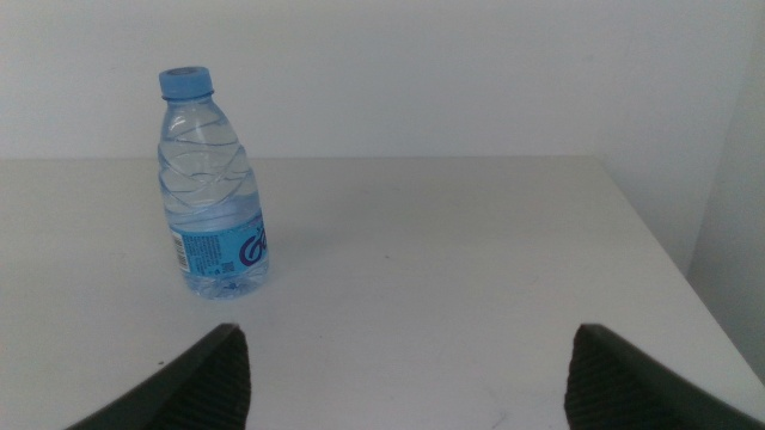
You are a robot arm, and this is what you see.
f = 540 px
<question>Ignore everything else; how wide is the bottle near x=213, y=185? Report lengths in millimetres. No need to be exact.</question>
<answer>roughly 62 mm</answer>
